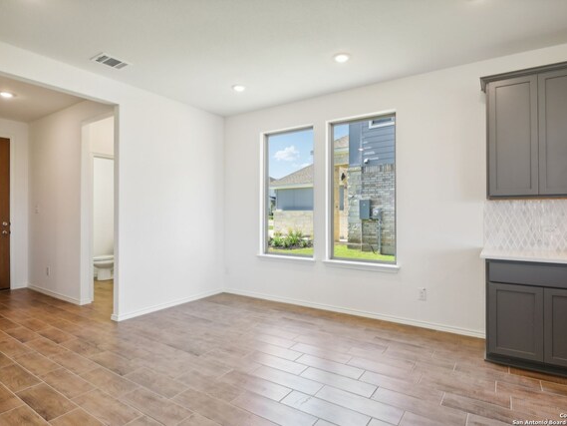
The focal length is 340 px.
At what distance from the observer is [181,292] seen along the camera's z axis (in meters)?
4.66

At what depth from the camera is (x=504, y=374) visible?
101 inches

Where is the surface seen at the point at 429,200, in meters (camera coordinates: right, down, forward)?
(1.55, -0.14, 3.61)

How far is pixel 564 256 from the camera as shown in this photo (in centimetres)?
254

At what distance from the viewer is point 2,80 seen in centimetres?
387

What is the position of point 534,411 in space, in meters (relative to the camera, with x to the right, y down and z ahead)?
(1.55, 1.22, 2.10)

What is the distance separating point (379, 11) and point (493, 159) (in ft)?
5.15

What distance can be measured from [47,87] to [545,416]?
15.8ft

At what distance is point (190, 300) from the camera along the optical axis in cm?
474

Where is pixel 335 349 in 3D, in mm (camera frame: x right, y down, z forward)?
(464, 1219, 3057)

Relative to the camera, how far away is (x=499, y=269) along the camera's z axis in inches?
107

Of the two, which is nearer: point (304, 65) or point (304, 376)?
point (304, 376)

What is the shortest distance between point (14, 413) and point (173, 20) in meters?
2.88

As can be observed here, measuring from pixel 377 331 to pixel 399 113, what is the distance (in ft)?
7.74

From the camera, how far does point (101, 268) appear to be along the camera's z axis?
620cm

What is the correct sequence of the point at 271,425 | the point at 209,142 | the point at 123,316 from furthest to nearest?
1. the point at 209,142
2. the point at 123,316
3. the point at 271,425

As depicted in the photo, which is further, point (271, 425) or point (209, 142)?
point (209, 142)

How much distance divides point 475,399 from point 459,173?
2.08m

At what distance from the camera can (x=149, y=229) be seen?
4263 mm

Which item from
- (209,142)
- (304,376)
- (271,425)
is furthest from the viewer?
(209,142)

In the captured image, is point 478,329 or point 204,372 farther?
point 478,329

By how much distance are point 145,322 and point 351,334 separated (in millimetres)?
2253

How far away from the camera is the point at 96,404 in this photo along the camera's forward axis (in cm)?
221
